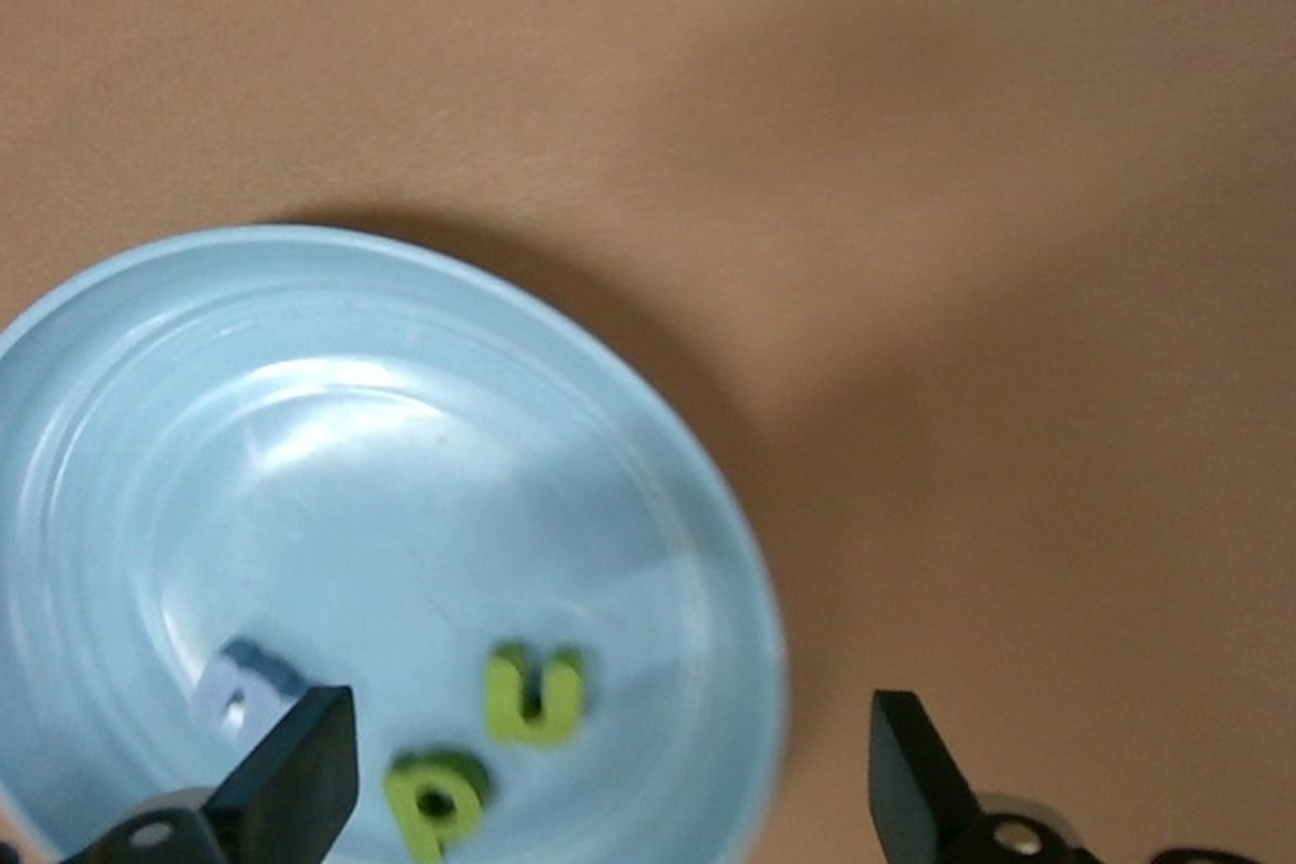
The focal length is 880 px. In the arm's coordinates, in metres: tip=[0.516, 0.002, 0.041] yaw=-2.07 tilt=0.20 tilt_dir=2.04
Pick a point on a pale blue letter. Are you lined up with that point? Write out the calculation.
Pale blue letter: pixel (245, 684)
Where the gripper would land: (644, 626)
Offset right in the picture: about -0.100 m
Offset up in the picture: about -0.018 m
Picture right, in the arm's axes = (cos(yaw), sin(yaw)) = (cos(-2.07), sin(-2.07)) = (-0.479, -0.878)
Picture up, in the arm's axes = (-sin(yaw), cos(yaw)) = (0.878, -0.479)
Move = offset right * picture right + offset up * picture up = -0.100 * (-0.479, -0.878) + (-0.018) * (0.878, -0.479) = (0.032, 0.096) m
New position = tip + move = (0.516, 0.002) + (0.032, 0.096) = (0.548, 0.098) m
Distance to move = sqrt(0.032^2 + 0.096^2) = 0.101 m
Lined up (within 0.02 m)? 0.101 >= 0.02, so no
